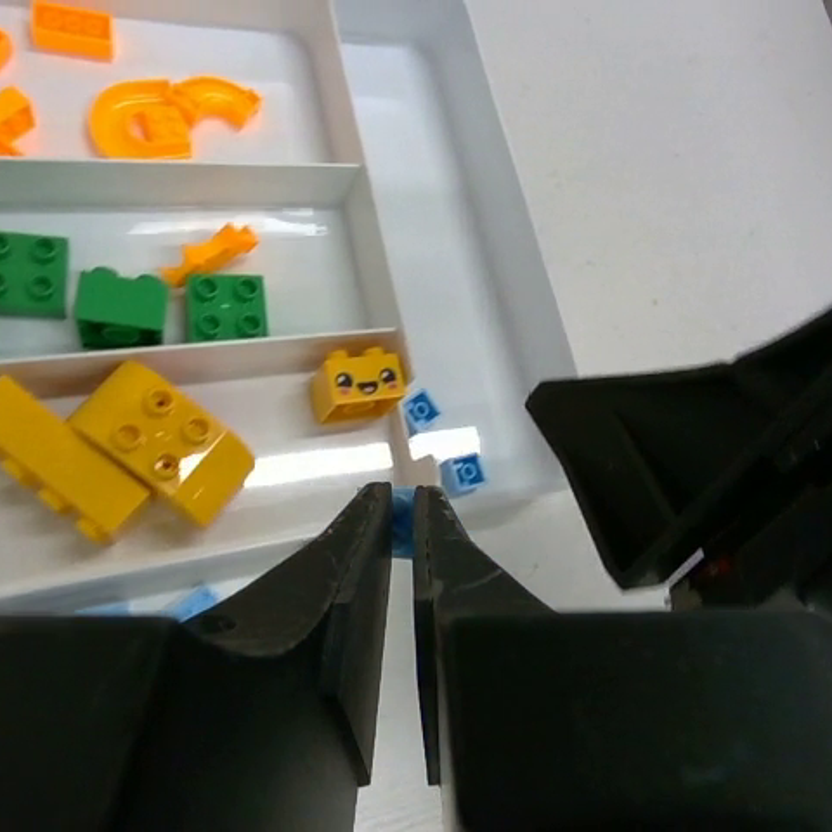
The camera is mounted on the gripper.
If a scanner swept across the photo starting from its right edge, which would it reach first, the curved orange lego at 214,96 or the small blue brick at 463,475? The small blue brick
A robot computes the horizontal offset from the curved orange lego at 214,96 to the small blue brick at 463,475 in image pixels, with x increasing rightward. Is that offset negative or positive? Positive
